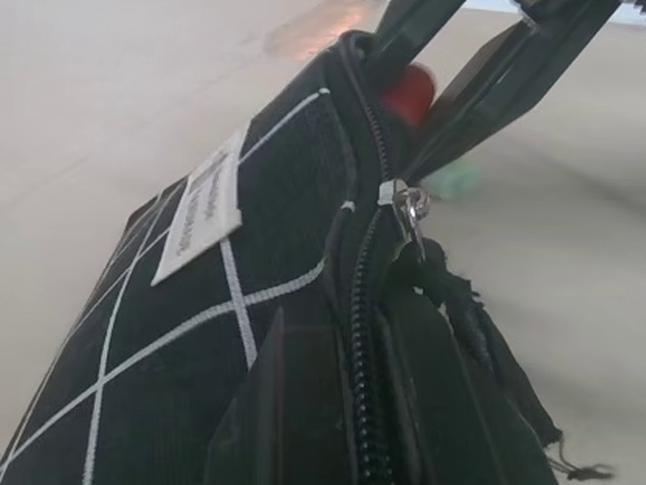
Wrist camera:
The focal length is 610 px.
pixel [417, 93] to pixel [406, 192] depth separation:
6.3 cm
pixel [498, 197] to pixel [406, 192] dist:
18.7 cm
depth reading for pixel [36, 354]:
20.4 cm
